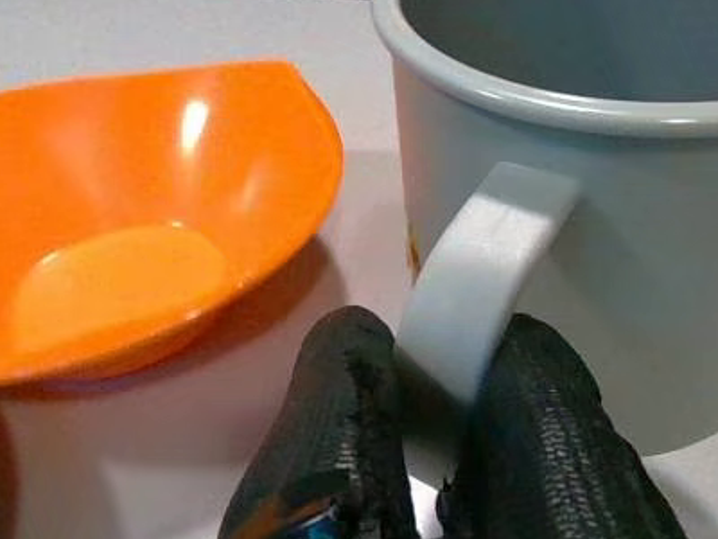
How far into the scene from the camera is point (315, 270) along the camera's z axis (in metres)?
0.281

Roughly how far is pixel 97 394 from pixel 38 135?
122 mm

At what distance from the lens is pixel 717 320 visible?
0.353ft

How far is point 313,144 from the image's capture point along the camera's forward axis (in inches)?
10.09

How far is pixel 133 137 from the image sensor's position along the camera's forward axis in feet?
1.001

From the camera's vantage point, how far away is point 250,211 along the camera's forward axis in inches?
10.93

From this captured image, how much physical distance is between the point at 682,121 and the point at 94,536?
18.6 centimetres

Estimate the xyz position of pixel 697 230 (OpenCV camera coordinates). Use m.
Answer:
(0.044, -0.005, 0.093)

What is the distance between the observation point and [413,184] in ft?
0.420

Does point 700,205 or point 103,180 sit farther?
point 103,180

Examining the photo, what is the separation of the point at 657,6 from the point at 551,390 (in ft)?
0.359

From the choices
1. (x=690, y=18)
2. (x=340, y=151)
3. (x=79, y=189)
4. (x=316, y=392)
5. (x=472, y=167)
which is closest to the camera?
(x=316, y=392)

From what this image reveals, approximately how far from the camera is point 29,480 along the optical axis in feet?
0.720

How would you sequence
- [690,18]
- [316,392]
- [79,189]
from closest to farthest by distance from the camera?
[316,392] → [690,18] → [79,189]

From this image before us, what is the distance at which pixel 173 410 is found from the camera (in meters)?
0.235

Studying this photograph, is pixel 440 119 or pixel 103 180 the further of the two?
pixel 103 180

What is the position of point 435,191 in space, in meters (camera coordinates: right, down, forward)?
(0.012, -0.012, 0.116)

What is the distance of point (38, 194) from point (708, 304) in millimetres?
268

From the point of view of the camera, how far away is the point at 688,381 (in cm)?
12.0

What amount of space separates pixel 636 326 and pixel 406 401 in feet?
0.140

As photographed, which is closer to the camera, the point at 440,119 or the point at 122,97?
the point at 440,119

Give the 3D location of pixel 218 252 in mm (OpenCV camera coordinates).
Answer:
(-55, -7, 287)

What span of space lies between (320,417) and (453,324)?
0.020m
